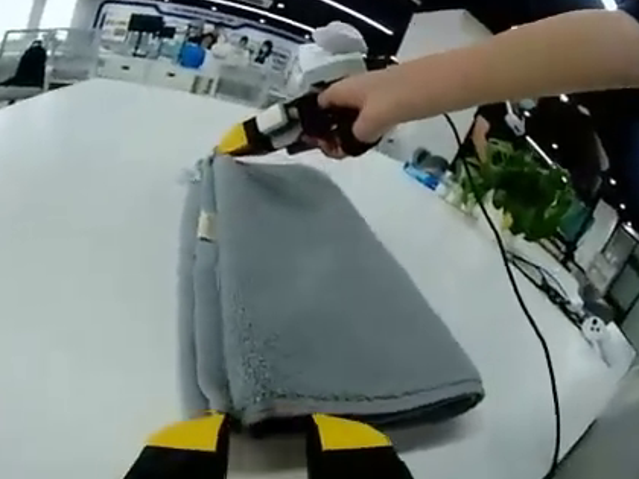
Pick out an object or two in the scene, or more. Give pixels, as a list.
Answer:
- grey terry towel (308,304)

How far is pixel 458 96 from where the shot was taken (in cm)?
23.1

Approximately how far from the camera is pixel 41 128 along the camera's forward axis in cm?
31.5

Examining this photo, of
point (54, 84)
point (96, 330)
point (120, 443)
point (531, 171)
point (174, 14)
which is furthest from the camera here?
point (174, 14)

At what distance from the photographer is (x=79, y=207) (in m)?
0.21

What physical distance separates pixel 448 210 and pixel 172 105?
2.512 ft

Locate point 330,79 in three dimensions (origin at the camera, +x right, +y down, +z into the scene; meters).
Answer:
(0.015, -0.159, 0.294)

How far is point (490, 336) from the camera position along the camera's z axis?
31.0 centimetres

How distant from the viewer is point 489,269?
539mm

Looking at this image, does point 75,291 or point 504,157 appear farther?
point 504,157

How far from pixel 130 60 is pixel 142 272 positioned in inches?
110.67

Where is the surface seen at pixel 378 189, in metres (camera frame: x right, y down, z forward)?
(0.122, -0.105, 0.661)

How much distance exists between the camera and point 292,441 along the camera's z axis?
129 mm

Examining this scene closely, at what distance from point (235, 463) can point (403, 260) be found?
31.2cm

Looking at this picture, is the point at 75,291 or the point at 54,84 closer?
the point at 75,291

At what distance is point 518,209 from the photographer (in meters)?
0.74

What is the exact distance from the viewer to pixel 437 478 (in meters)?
0.14

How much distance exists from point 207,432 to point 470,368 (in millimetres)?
161
